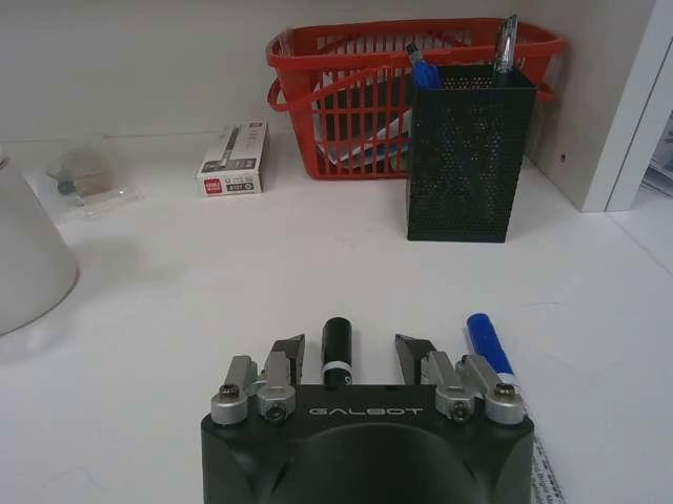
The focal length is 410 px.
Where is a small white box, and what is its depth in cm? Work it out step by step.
Pixel: (233, 160)
Endpoints: (204, 158), (263, 158)
Span in pixels = 263 - 204 = 59 px
Real span: about 5.9 cm
Distance from the camera = focal length * real span / span in pixels = 410 * 5.9 / 59 = 41.0 cm
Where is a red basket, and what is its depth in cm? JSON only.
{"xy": [347, 85], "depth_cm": 32.2}
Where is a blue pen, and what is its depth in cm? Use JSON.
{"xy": [484, 340], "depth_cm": 21.0}
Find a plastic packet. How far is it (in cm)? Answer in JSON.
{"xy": [87, 176], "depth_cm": 40.9}
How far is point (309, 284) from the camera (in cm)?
27.6
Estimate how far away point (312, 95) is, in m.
0.331
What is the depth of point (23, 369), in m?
0.229
